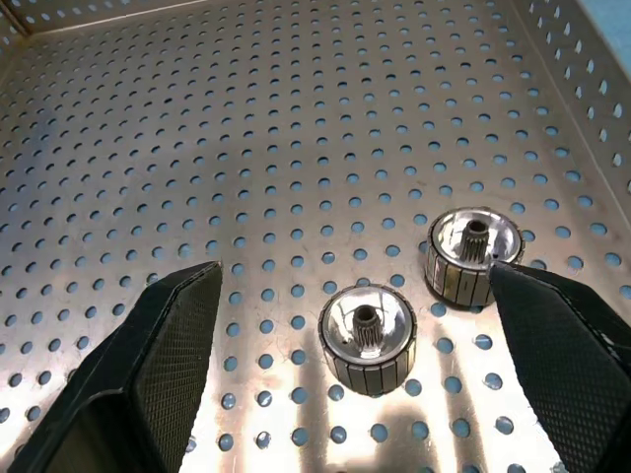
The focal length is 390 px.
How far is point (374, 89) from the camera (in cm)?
24.8
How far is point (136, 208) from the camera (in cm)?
23.2
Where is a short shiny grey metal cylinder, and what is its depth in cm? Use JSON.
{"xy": [373, 369], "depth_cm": 14.0}
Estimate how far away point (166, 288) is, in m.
0.08
